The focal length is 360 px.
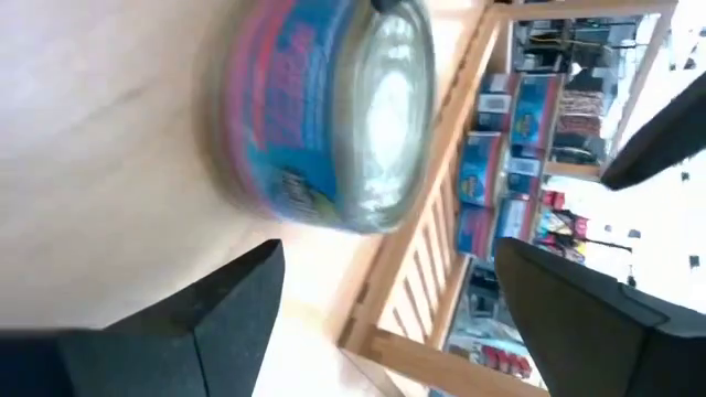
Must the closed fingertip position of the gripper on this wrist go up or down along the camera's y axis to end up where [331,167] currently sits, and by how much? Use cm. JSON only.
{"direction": "up", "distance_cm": 2.7}

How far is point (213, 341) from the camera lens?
0.208 feet

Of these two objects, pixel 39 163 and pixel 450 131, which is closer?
pixel 39 163

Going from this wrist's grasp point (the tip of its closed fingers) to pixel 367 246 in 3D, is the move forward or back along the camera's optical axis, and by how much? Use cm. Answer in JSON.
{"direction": "forward", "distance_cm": 12.3}

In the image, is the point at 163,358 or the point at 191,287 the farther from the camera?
the point at 191,287

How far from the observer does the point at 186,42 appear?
3.73 inches

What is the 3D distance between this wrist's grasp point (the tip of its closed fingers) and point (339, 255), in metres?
0.091

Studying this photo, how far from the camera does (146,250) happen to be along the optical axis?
3.77 inches

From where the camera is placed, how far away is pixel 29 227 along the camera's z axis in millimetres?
72

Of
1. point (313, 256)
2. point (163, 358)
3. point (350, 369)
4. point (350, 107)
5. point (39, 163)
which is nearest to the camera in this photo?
point (163, 358)

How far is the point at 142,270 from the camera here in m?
0.096

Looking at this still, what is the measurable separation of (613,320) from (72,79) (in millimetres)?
115

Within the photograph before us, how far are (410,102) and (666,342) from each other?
0.294 ft

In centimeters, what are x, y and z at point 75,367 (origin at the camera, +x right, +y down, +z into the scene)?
(-2.8, 1.7, 3.6)

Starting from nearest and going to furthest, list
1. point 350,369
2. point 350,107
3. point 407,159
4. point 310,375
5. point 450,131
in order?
1. point 350,107
2. point 407,159
3. point 310,375
4. point 350,369
5. point 450,131

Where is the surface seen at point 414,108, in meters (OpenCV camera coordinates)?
(0.021, -0.031, 0.122)

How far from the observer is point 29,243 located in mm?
73

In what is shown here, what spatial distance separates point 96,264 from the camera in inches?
3.34

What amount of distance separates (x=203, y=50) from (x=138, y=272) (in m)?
0.063

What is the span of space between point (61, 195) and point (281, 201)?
2.13 inches

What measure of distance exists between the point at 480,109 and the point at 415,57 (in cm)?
34.9

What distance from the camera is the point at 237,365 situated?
74mm

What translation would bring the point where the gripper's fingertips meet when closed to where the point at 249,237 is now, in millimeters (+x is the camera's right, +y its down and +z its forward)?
(-48, -4, 22)

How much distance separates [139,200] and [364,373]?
0.761ft

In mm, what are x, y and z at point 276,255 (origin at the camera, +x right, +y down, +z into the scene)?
(-20, 15, 95)

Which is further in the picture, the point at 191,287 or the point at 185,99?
the point at 185,99

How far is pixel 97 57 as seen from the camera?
0.077 m
